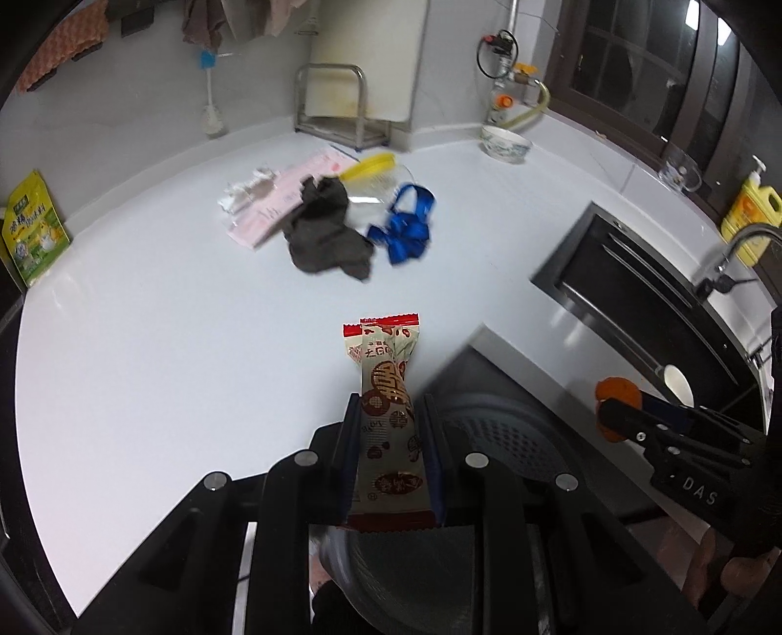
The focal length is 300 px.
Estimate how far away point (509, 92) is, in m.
0.509
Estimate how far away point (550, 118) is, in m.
0.512
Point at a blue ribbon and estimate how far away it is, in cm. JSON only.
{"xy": [405, 234], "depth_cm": 27.8}
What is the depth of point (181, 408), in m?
0.175
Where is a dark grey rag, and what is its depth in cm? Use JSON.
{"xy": [321, 243], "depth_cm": 25.5}
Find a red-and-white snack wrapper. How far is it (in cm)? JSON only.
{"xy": [389, 492], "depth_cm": 9.8}
